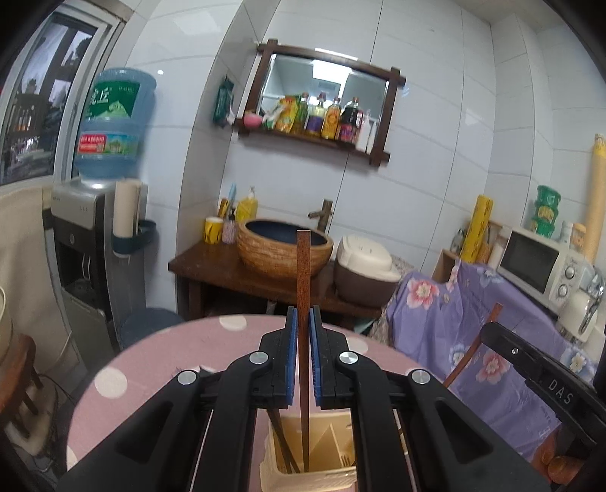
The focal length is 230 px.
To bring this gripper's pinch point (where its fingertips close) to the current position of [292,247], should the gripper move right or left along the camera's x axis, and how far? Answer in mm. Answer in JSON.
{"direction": "left", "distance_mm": 36}

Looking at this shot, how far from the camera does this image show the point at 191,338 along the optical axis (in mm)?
442

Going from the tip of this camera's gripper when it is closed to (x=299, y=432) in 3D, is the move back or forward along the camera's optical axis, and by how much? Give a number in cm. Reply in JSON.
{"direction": "forward", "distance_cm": 6.8}

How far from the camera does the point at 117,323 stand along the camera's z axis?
2.108 ft

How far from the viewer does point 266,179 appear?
109.2 centimetres

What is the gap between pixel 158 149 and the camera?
665 millimetres

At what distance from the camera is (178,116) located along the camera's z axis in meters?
0.630

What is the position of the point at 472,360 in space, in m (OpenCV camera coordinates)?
(0.691, 0.436, 0.694)

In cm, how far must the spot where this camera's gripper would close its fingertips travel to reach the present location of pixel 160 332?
45.0

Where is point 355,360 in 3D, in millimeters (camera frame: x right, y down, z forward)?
(18, 37, 74)

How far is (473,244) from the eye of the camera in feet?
3.129

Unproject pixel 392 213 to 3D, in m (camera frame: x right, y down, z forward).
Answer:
(0.461, -0.211, 1.140)

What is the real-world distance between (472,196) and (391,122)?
650 millimetres

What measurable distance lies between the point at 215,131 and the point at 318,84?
57.0 cm

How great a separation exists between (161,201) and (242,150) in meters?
0.504

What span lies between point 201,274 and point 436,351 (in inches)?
35.33

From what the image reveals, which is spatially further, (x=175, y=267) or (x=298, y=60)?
(x=298, y=60)

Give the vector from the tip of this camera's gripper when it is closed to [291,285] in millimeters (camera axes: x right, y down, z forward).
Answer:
(-43, 75, 668)

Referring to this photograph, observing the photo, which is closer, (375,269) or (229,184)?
(375,269)

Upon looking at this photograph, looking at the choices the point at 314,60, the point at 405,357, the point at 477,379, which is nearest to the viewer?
the point at 405,357

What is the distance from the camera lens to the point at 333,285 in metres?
0.888

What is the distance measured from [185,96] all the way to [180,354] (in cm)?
81.0

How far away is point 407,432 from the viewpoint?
0.049m

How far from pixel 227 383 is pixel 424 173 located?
129.3 centimetres

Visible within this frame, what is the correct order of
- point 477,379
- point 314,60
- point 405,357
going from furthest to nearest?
1. point 314,60
2. point 477,379
3. point 405,357

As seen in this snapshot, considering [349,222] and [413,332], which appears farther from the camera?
[349,222]

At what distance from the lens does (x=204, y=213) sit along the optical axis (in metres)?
0.976
